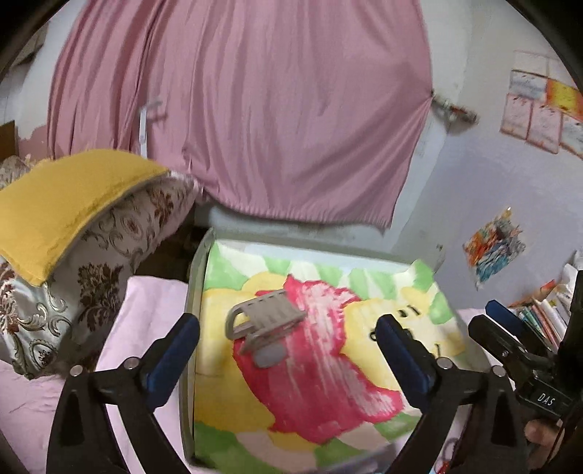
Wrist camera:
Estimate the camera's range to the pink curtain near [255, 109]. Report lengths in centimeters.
around 95.2cm
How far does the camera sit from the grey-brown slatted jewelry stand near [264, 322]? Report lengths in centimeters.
around 15.1cm
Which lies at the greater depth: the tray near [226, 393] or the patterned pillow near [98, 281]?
the patterned pillow
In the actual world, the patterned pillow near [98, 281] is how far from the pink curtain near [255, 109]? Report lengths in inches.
around 40.4in
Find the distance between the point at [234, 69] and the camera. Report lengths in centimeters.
around 80.3cm
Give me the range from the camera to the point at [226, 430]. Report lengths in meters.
around 0.109m
